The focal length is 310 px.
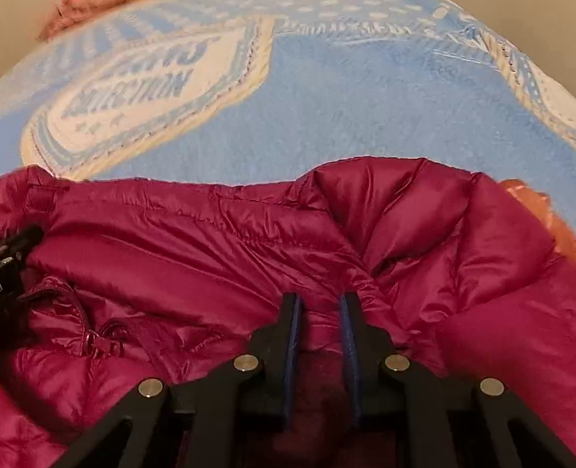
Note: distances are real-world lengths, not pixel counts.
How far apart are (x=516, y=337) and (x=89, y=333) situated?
17.3cm

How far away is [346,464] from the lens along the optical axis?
0.083 metres

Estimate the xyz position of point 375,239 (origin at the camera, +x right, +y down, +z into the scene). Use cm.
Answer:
(3.5, 0.2, 12.2)

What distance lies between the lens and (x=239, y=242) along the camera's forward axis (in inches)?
5.18

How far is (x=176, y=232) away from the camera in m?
0.135

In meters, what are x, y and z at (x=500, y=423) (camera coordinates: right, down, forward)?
(0.046, 0.043, 0.048)

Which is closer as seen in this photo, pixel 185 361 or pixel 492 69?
pixel 185 361

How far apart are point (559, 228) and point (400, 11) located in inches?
16.71

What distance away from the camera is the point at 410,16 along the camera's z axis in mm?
355

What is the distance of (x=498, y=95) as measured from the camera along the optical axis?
217 mm

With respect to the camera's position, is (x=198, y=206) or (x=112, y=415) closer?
(x=112, y=415)

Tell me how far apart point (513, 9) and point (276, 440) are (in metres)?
1.951

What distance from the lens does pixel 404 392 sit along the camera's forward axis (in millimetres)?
64

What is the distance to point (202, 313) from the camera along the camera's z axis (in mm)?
119

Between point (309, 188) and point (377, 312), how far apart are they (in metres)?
0.059

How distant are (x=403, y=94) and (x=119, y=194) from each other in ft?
0.696

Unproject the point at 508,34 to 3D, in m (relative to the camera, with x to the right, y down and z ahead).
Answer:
(1.192, -1.108, 1.134)

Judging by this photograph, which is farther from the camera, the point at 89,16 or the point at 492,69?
the point at 89,16

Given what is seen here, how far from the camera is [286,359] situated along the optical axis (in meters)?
0.082

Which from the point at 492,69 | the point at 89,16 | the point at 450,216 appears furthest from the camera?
the point at 89,16

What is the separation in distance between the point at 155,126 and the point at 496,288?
0.254 meters

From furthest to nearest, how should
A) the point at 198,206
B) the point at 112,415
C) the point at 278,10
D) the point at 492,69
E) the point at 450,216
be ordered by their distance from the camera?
1. the point at 278,10
2. the point at 492,69
3. the point at 198,206
4. the point at 450,216
5. the point at 112,415

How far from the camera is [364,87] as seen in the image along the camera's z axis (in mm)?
226
